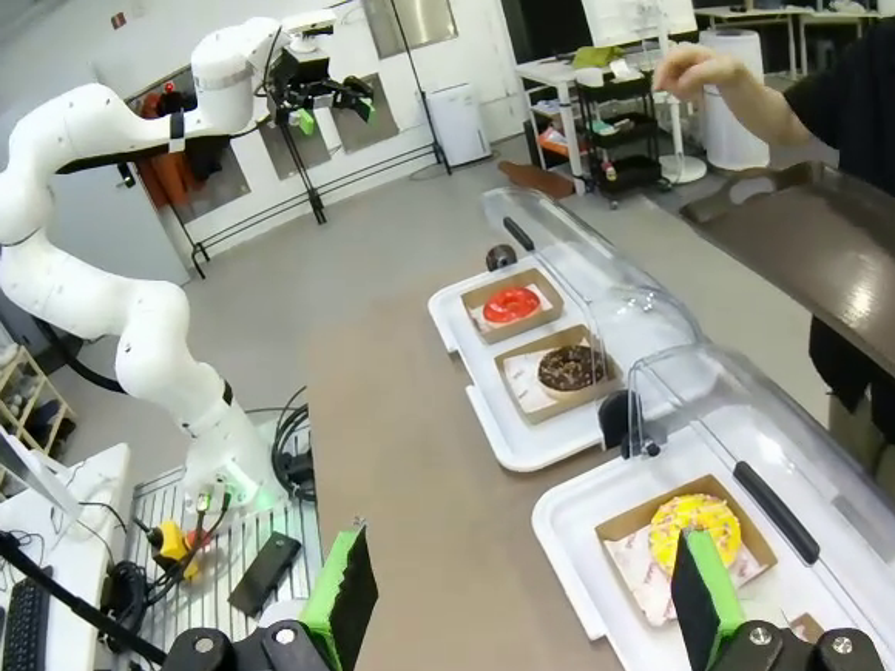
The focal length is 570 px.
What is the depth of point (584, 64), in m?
2.751
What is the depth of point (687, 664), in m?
0.454
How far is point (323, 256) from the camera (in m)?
3.166
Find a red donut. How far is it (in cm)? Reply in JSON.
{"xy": [513, 304], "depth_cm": 88.8}
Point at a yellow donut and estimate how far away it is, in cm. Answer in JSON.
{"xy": [698, 509], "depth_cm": 53.8}
